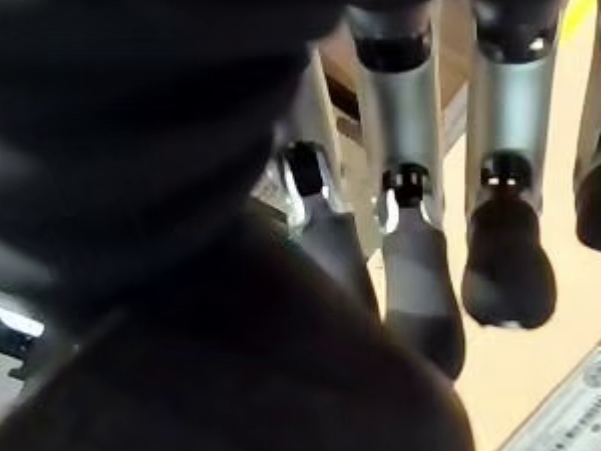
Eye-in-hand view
Operator: the camera and the surface at (409, 5) more than 6 cm apart? (yes/no)
Robot: yes
Operator: What's the camera's distance to the surface at (383, 147), in centimeters? A rough figure will do.
Robot: 13 cm
Operator: How far is the surface at (189, 443) from me, looking through this camera, in centimeters? A rough figure will do.
Robot: 7 cm
Operator: How far is the surface at (105, 299) away from the surface at (383, 147), in centimeters? A rough figure will do.
Robot: 8 cm
Operator: What distance separates the surface at (267, 227) from the camera, in centimeters? A rough figure will do.
Robot: 8 cm
Operator: At what distance from the camera does the surface at (163, 443) appear, in centimeters? A rough figure will do.
Robot: 7 cm
Operator: how about the surface at (319, 389), is it farther than 10 cm from the camera
(yes/no)
Robot: no
